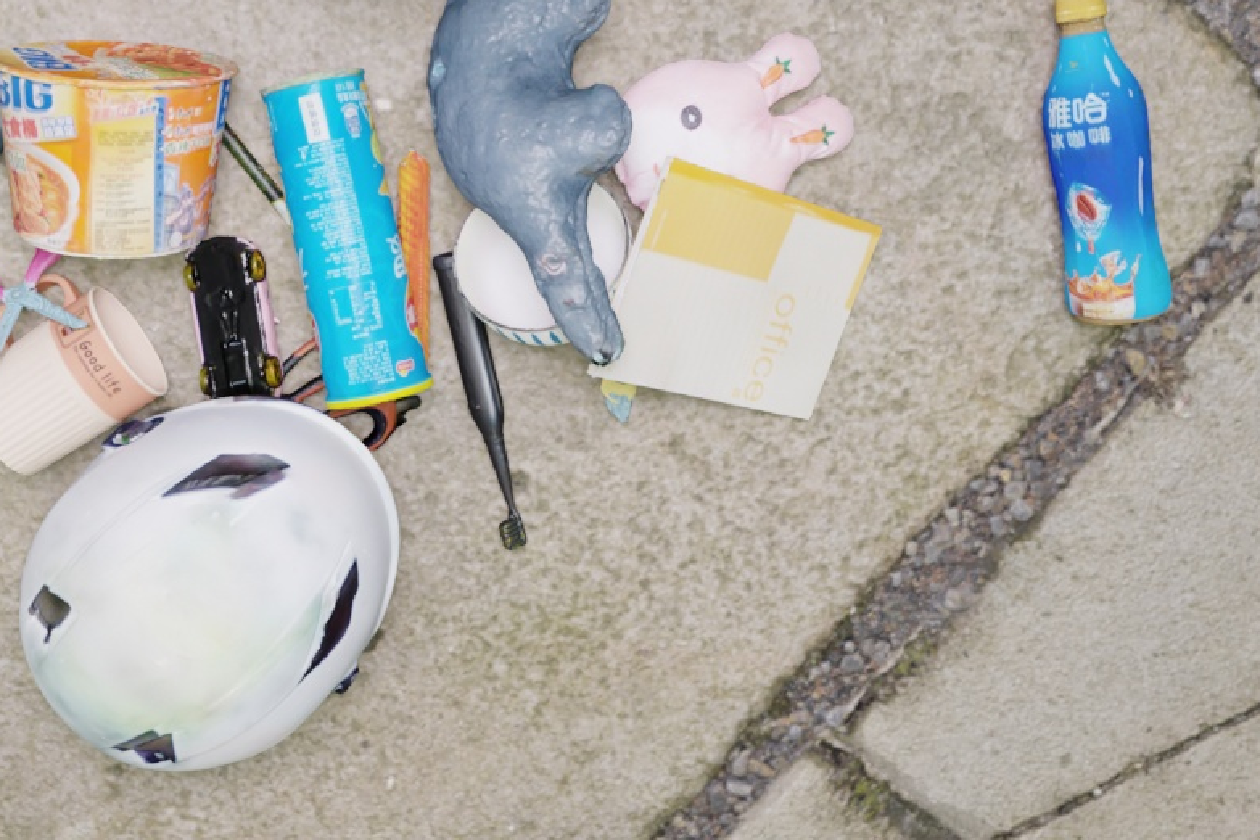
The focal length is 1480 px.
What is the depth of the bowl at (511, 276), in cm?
96.4
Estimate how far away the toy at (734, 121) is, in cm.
97.3
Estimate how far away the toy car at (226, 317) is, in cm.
98.8
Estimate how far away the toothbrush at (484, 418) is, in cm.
100.8
